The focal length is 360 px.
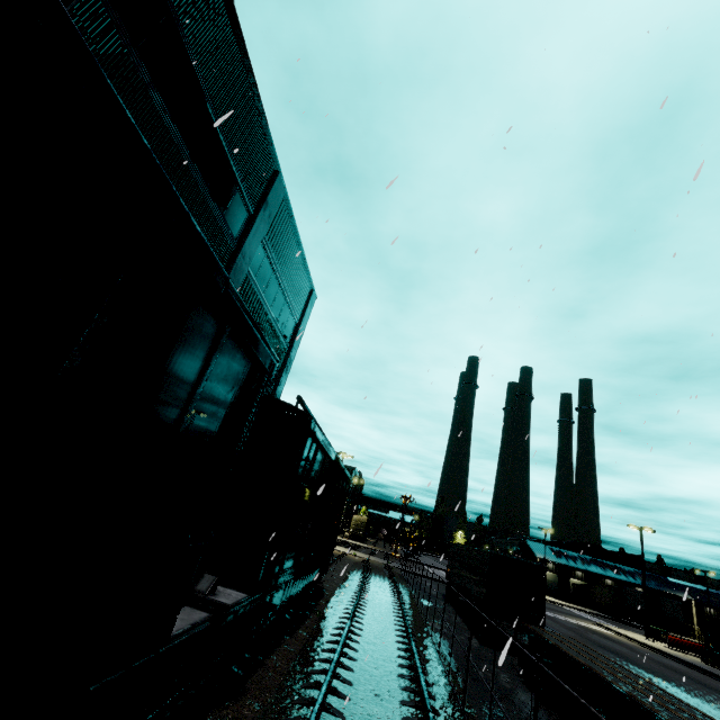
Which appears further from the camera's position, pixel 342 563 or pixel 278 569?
pixel 342 563

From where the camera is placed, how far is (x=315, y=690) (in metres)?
7.14

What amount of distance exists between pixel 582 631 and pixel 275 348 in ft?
111

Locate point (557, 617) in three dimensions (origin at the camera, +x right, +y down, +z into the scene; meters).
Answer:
(19.30, 25.13, 35.19)

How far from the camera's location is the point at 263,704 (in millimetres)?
6340

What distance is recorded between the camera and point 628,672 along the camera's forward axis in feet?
35.4

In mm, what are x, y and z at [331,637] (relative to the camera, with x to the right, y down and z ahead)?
(-834, 8064, 10469)

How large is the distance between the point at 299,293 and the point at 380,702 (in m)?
17.2

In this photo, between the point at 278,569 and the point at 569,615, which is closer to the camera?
the point at 278,569

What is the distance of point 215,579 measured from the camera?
236 inches

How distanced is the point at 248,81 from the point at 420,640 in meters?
19.7

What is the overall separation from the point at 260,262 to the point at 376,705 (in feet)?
47.4

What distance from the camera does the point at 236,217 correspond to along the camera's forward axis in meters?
12.9

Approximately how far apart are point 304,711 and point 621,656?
27.1 metres

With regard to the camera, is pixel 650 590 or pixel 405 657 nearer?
pixel 405 657

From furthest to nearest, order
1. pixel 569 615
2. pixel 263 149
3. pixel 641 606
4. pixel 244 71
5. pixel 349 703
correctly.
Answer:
pixel 641 606, pixel 569 615, pixel 263 149, pixel 244 71, pixel 349 703

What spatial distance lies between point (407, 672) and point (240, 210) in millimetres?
15094

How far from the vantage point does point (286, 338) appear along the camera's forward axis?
1997 centimetres

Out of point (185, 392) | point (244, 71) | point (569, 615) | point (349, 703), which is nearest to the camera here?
point (185, 392)

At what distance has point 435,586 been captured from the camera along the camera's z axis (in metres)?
33.8

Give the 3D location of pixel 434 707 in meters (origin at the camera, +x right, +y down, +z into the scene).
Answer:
(1.59, 7.37, 7.64)

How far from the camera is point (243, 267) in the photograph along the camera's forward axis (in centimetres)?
1338

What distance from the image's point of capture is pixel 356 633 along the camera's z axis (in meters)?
11.3
